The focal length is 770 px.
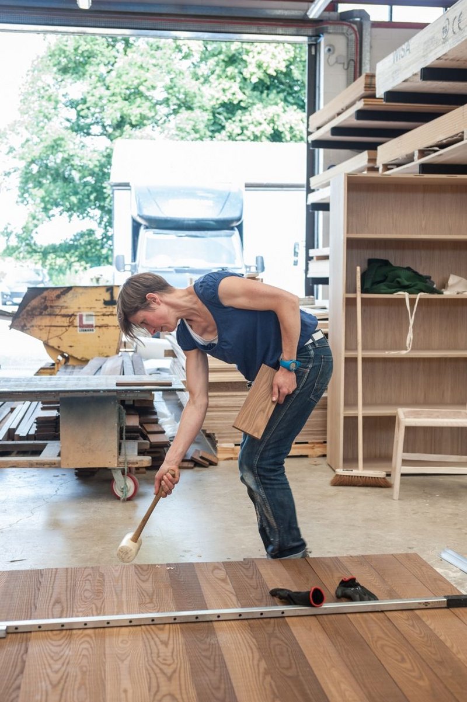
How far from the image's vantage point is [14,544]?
4.14 metres

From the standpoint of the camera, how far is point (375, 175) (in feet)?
17.9

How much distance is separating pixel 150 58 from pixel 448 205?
49.7 feet

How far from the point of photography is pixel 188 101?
1956 centimetres

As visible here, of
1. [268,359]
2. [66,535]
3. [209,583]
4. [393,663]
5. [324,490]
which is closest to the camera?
[393,663]

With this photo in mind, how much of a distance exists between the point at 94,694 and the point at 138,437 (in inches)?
146

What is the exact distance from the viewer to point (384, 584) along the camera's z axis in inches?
102

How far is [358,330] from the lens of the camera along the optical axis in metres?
5.47

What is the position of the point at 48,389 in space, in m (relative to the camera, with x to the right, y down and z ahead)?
(-1.11, 0.23, 4.65)

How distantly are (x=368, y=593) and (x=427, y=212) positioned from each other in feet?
13.2

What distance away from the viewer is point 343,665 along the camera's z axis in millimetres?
2072

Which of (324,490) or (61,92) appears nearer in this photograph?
(324,490)

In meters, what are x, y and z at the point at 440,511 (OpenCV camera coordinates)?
(1.27, 0.99, 4.75)

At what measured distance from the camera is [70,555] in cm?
396

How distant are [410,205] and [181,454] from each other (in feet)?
11.8

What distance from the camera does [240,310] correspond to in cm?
297

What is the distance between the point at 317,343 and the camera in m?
3.14

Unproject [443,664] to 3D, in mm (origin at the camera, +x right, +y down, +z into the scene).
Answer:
(566, 843, 2078)

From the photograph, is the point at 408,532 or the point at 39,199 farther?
the point at 39,199

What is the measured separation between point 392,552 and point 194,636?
2.03 metres

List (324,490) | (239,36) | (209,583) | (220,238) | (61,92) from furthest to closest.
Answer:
(61,92) → (220,238) → (239,36) → (324,490) → (209,583)

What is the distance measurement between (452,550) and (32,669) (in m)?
2.28

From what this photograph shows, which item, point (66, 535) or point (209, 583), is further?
point (66, 535)
